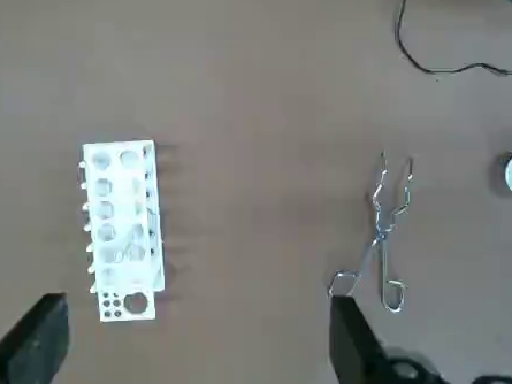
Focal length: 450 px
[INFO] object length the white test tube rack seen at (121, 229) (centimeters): 22.7
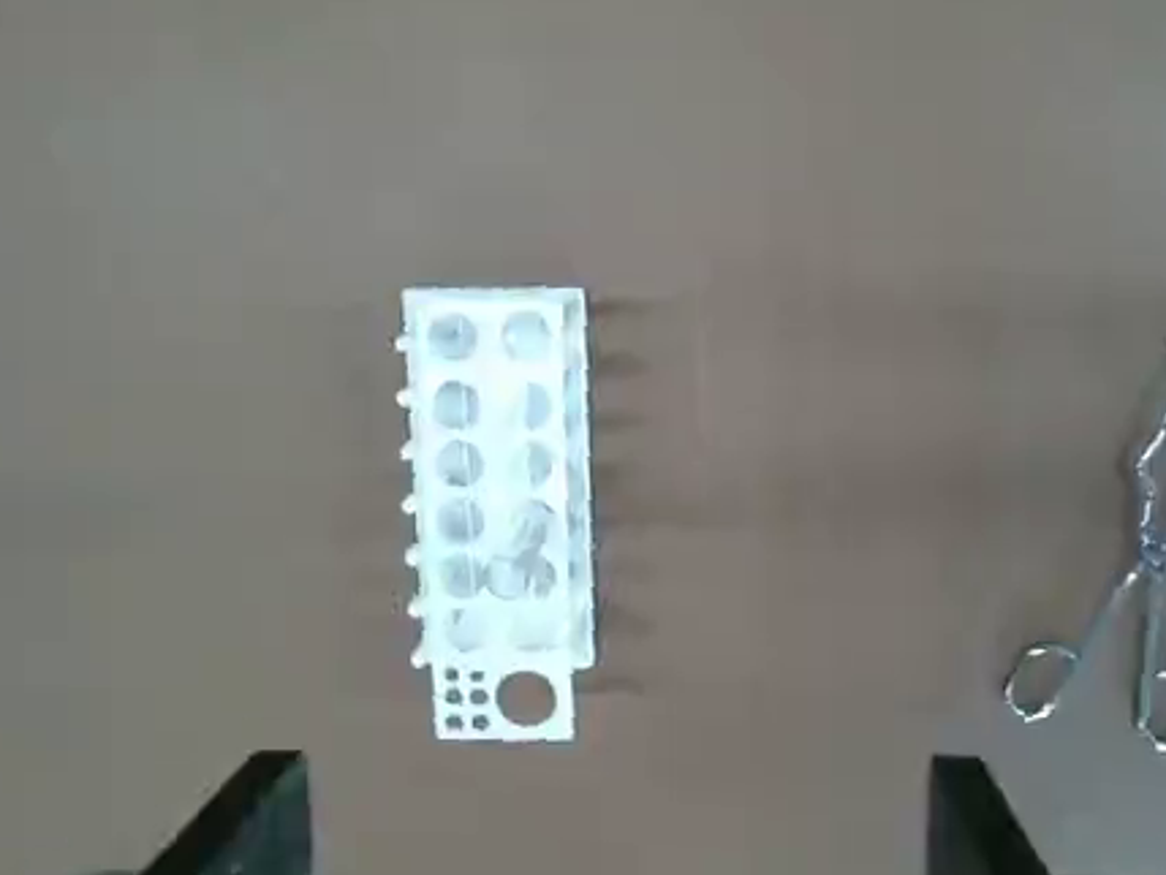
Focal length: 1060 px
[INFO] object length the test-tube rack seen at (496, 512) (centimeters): 22.6
